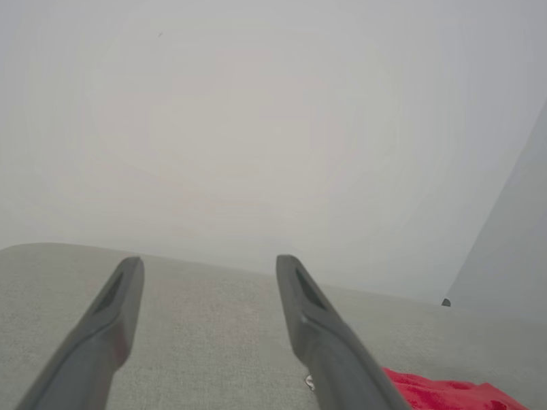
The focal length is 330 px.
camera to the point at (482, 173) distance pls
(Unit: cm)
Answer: 78.7 cm
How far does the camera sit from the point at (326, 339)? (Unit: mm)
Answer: 77 mm
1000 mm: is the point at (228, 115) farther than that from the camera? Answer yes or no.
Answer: no
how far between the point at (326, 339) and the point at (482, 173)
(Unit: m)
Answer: 0.835 m
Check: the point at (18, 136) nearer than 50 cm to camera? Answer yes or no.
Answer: no
